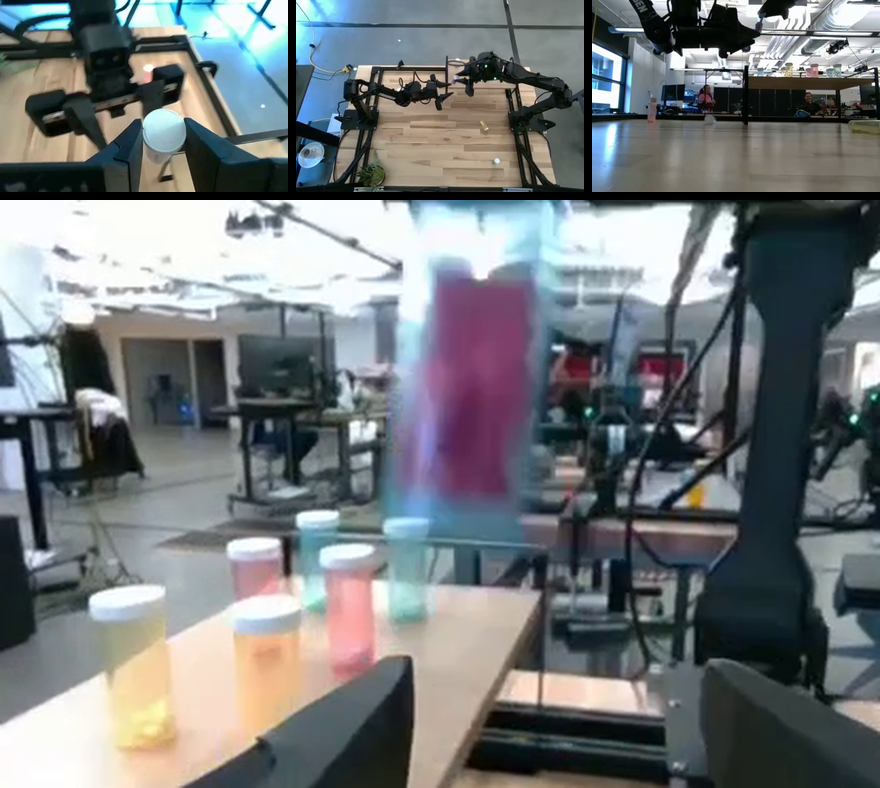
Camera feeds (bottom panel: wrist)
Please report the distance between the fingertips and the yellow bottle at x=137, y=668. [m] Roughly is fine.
I estimate 0.22 metres.

